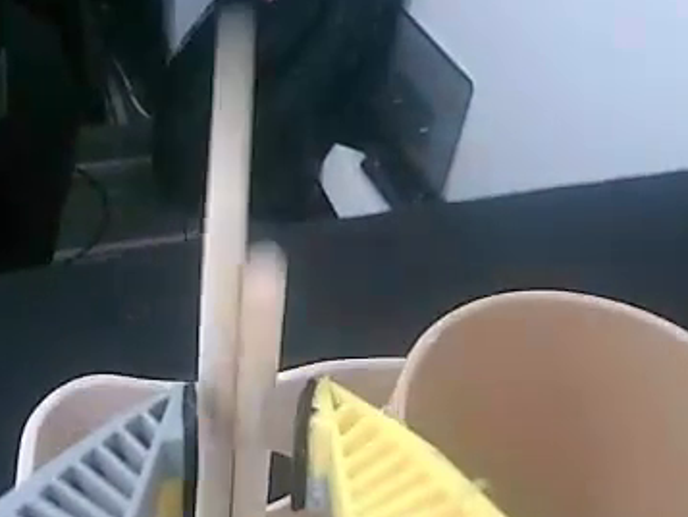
**Question:** Judging from the image, how far is the spot at pixel (89,471) from the spot at pixel (594,473)? Measure in cm.
**Answer:** 14.3cm

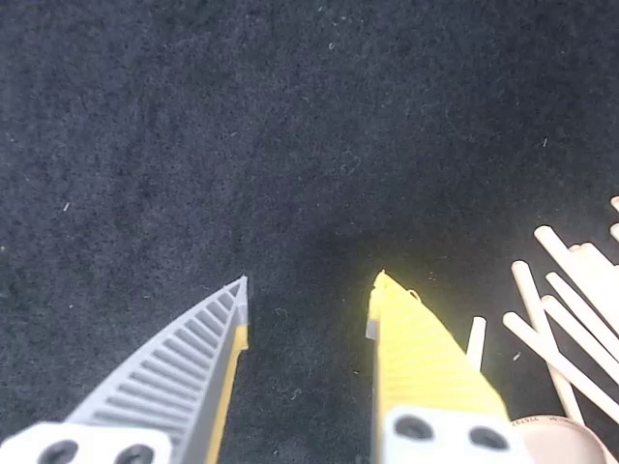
**Question:** Judging from the image, how far is the spot at pixel (469,392) from the spot at pixel (613,293)? Measure in cm.
**Answer:** 10.8cm

